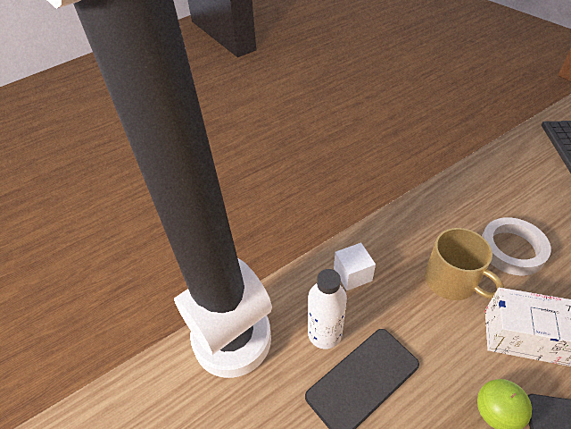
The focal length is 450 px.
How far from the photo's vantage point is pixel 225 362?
2.032 ft

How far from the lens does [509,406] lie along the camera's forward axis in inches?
21.56

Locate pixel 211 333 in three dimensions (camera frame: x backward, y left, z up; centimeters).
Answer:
(-54.6, 9.1, -14.6)

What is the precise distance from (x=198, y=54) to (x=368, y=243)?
199.7cm

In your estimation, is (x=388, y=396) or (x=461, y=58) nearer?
(x=388, y=396)

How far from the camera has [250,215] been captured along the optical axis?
165.8cm

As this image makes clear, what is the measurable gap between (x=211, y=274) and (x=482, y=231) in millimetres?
532

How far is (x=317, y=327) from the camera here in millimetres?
622

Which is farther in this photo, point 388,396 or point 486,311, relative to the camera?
point 486,311

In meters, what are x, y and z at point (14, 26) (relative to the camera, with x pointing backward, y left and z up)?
(-2.192, 1.329, 0.922)

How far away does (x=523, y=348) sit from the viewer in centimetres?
62.7

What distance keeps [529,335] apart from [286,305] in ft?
1.135

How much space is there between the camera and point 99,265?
152.9 cm

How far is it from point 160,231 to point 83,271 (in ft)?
0.934

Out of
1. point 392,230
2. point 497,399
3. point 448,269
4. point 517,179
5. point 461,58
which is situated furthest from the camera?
point 461,58

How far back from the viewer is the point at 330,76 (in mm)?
2263

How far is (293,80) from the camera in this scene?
224.7cm
